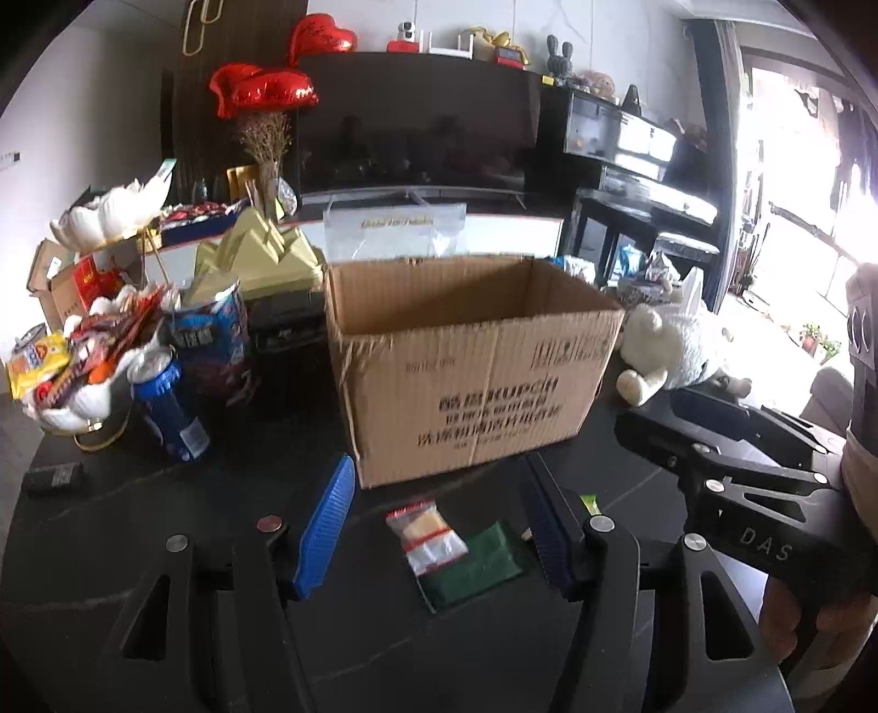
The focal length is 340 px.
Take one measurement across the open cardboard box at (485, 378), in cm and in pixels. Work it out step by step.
Actual span ≈ 20.6 cm
Edge pixels: (460, 256), (501, 457)
Apparent span = √((501 − 460)² + (457 − 256)²) = 205 px
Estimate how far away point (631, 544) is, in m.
0.063
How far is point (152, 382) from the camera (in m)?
0.218
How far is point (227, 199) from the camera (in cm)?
121.0
